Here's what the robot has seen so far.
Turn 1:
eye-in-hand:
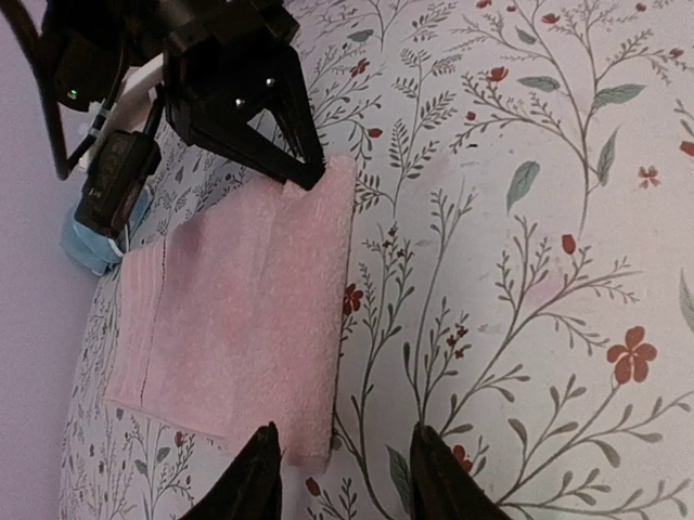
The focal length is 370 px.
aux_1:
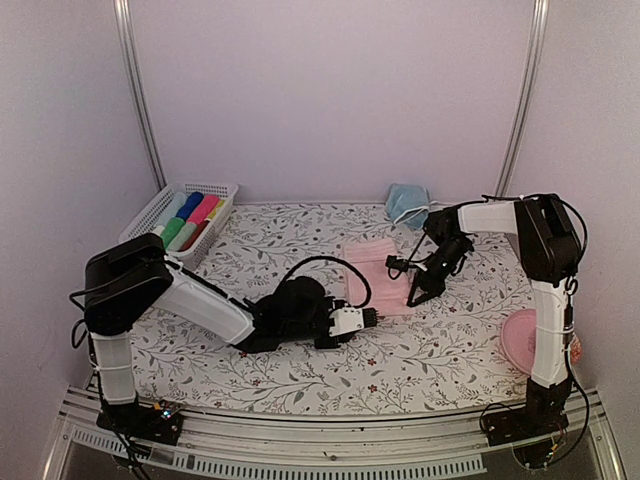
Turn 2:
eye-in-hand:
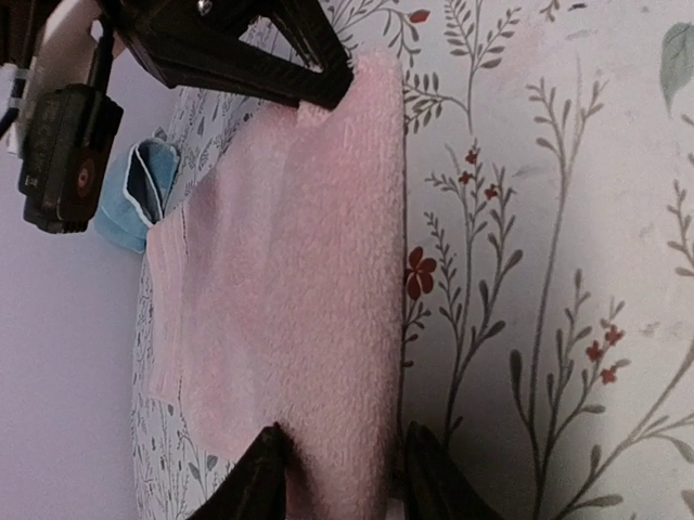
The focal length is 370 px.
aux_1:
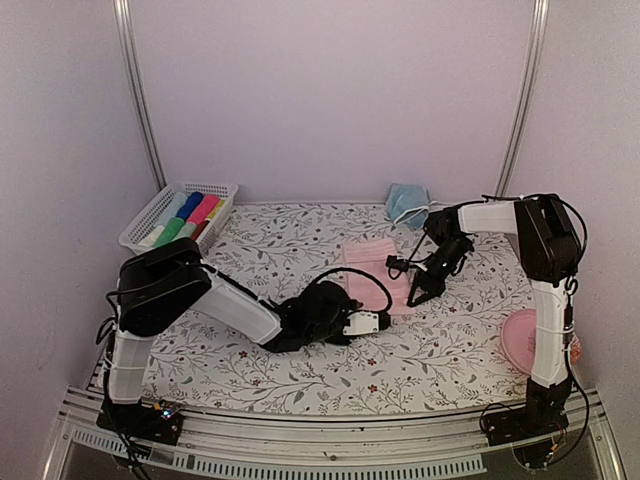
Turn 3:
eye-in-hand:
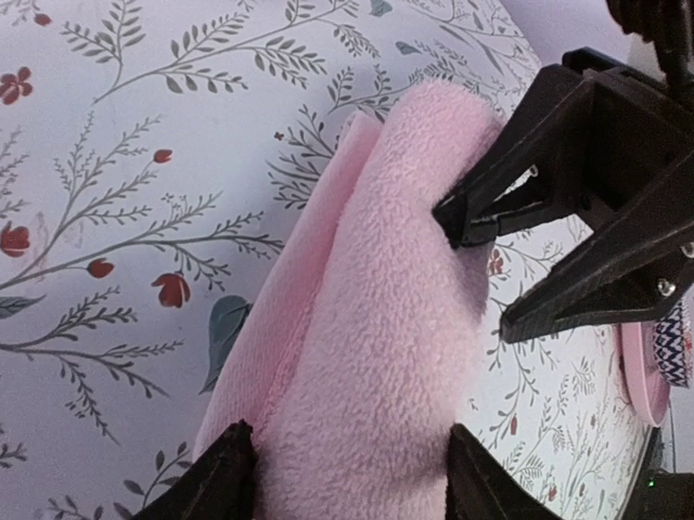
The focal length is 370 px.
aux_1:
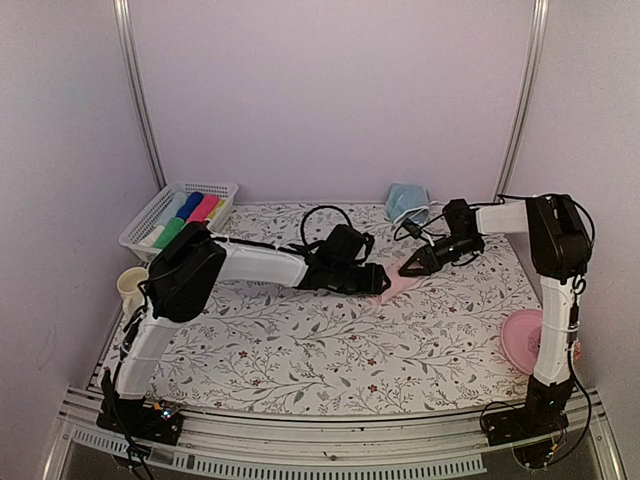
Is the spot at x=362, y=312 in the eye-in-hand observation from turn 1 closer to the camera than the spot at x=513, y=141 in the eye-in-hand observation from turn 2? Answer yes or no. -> No.
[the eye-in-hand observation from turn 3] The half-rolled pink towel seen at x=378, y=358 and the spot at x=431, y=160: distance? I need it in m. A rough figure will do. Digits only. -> 0.07
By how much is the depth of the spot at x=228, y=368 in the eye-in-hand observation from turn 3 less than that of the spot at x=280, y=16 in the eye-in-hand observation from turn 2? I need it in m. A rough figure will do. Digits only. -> 0.03
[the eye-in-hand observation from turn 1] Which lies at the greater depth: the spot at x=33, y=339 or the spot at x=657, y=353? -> spot at x=33, y=339
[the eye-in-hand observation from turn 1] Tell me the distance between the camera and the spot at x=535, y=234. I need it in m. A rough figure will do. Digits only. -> 0.13
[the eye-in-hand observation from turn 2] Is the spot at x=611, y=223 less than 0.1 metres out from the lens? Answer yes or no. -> Yes.
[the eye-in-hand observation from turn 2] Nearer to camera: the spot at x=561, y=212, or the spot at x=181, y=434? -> spot at x=561, y=212
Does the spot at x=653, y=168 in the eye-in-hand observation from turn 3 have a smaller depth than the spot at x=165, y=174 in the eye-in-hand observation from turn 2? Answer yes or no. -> Yes.
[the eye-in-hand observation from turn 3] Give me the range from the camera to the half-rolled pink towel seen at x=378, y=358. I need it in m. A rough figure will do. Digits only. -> 0.08
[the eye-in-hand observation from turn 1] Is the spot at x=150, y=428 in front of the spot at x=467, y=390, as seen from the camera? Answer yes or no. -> No.
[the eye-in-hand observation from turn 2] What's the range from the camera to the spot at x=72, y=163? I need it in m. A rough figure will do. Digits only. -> 0.10
